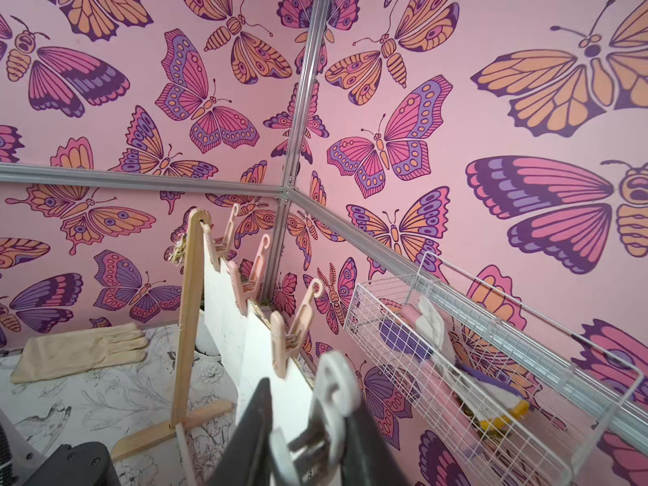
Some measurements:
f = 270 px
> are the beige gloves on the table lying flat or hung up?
lying flat
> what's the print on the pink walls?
butterflies
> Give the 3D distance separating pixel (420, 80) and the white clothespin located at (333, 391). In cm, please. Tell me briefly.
58.1 cm or so.
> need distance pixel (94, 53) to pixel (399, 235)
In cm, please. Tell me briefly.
71.2 cm
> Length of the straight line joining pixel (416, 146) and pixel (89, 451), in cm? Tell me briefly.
Just about 61.2 cm.
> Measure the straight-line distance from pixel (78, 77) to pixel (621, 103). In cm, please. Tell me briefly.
Close to 87.5 cm.
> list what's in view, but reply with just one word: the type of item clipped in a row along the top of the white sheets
clothespins
